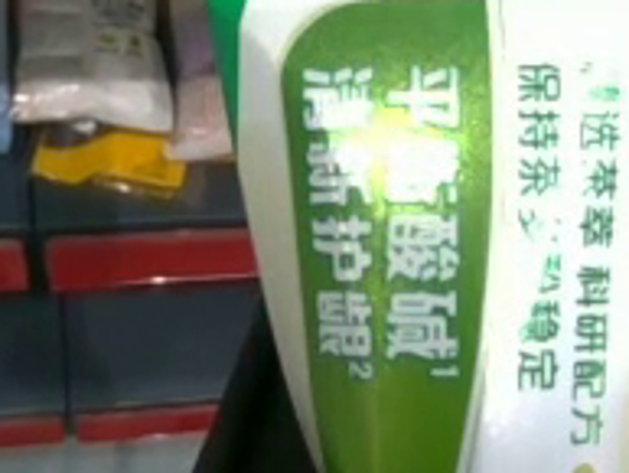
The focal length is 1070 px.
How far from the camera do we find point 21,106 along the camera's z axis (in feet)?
2.259

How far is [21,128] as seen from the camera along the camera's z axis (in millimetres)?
713

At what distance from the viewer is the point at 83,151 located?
0.713 metres

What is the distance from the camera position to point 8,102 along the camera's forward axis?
686 millimetres

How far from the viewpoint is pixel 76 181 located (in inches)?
28.12

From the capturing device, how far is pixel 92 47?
2.308ft
